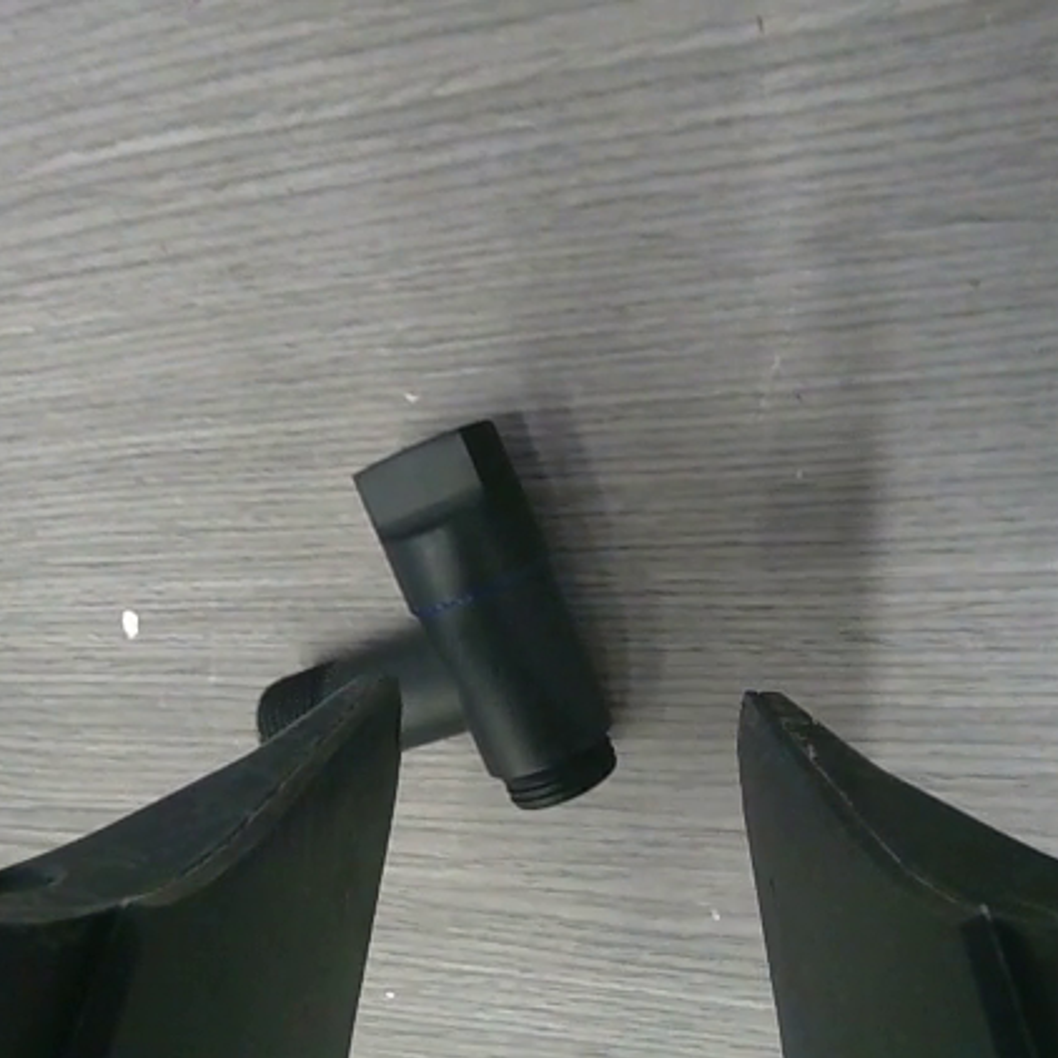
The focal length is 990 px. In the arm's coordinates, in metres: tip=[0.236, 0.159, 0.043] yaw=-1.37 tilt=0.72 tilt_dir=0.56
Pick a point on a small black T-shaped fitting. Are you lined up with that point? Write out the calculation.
Small black T-shaped fitting: at (480, 615)
Where the gripper would land, going straight down: (595, 689)
Error right in the image: about -0.017 m
Error up in the image: about 0.014 m
Image right, in the arm's axes = (cos(yaw), sin(yaw)) = (cos(-1.37), sin(-1.37)) = (0.199, -0.980)
Image up, in the arm's axes = (-sin(yaw), cos(yaw)) = (0.980, 0.199)
Move = error right * image right + error up * image up = -0.017 * (0.199, -0.980) + 0.014 * (0.980, 0.199) = (0.010, 0.019) m
Goal = tip + move = (0.236, 0.159) + (0.010, 0.019) = (0.246, 0.178) m
Length of the move = sqrt(0.010^2 + 0.019^2) = 0.021 m
Lined up (within 0.02 m)? 0.021 >= 0.02, so no
